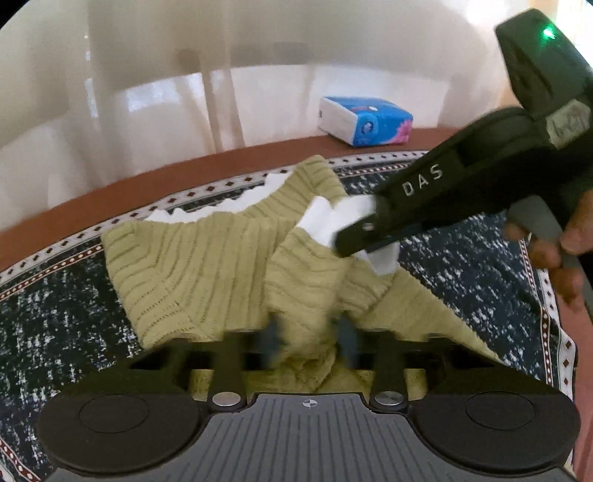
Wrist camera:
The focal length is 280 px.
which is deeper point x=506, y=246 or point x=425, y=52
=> point x=425, y=52
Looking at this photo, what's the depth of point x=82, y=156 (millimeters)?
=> 253 millimeters
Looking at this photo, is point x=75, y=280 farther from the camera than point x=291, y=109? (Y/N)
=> N
